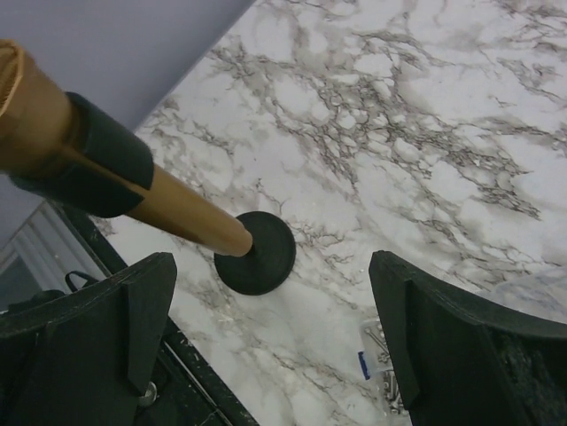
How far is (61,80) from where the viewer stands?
1.648 ft

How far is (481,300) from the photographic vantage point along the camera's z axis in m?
0.090

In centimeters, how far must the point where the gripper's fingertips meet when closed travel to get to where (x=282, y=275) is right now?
28.4

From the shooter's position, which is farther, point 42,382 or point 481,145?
point 481,145

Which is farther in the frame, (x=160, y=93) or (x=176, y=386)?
(x=160, y=93)

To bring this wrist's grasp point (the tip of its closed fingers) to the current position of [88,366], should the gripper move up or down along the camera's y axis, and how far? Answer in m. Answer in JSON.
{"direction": "down", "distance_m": 0.018}

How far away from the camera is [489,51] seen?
45.7 centimetres

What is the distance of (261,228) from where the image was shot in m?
0.454

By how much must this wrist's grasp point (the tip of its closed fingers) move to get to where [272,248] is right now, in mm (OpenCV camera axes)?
(-11, 23, 293)

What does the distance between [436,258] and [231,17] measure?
0.558 meters

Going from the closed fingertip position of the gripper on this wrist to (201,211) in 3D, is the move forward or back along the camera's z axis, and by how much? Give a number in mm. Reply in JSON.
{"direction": "forward", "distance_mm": 91}

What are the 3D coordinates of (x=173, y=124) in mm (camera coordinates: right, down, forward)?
(-185, -148, 571)

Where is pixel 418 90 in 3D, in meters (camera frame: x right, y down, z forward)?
(0.179, -0.168, 0.467)

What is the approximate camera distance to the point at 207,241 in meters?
0.266

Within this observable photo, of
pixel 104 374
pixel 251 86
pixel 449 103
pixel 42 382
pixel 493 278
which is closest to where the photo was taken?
pixel 42 382

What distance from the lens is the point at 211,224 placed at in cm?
25.5

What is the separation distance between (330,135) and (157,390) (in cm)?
40.2

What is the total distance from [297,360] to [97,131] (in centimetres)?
34.1

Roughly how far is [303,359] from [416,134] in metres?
0.313

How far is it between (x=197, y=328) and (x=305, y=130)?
0.306 meters

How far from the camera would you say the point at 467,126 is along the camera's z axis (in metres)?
0.433

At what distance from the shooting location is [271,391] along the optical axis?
1.309 feet

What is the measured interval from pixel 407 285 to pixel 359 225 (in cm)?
33.1

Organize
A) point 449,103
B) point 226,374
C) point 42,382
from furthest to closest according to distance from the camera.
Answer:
point 449,103 > point 226,374 > point 42,382

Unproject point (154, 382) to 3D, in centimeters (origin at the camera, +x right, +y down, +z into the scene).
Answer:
(-16.7, 21.2, 43.9)

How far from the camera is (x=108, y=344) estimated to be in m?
0.094

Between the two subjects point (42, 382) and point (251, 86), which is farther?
point (251, 86)
